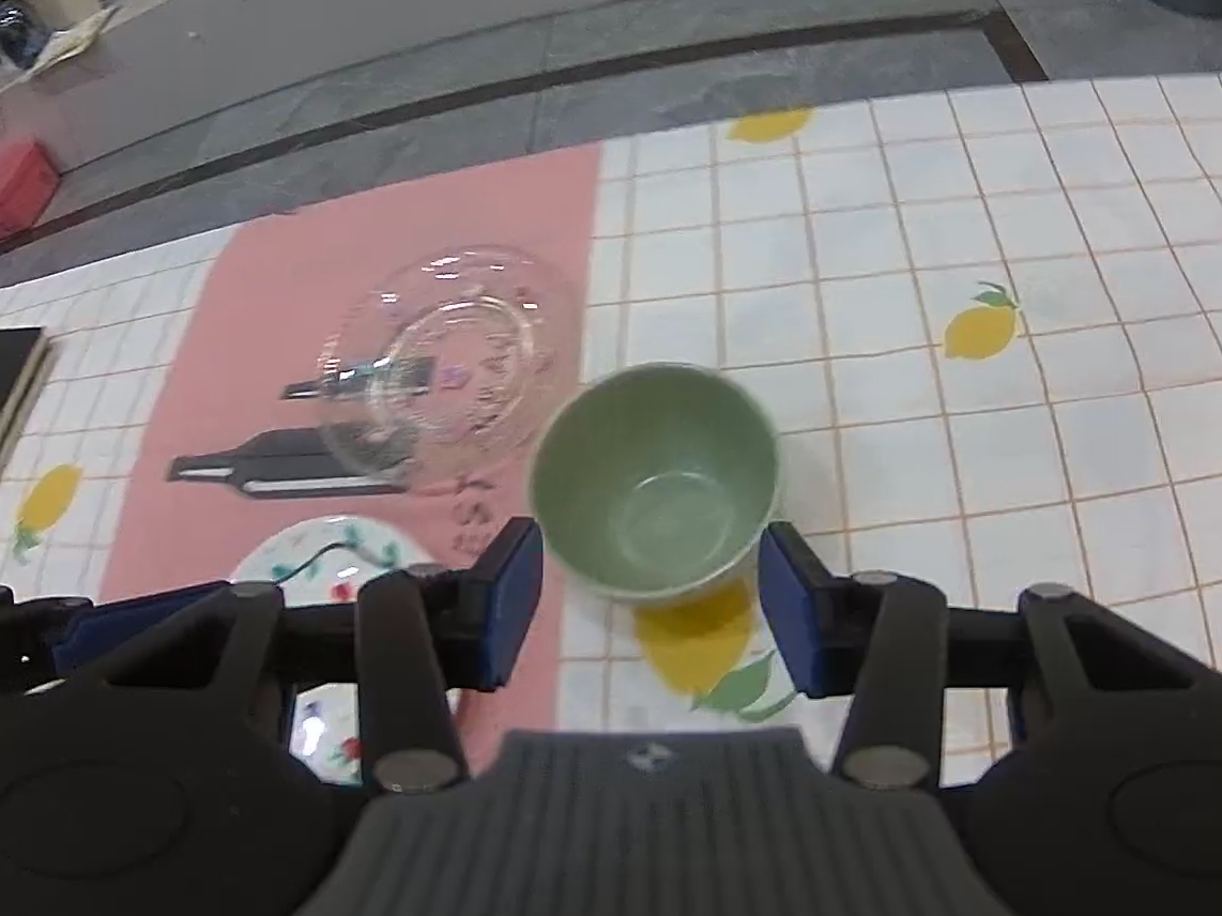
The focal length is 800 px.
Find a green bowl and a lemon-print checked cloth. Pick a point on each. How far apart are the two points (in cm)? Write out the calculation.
Green bowl: at (656, 470), depth ~ 34.4 cm
Lemon-print checked cloth: at (1149, 345), depth ~ 33.8 cm
Difference in the image plane ~ 24.7 cm
Depth difference = 34.4 - 33.8 = 0.6 cm
Total distance = sqrt(difference in the image plane**2 + depth difference**2) = sqrt(24.7**2 + 0.6**2) = 24.7 cm
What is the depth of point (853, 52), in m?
1.182
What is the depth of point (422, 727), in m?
0.062
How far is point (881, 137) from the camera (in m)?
0.456
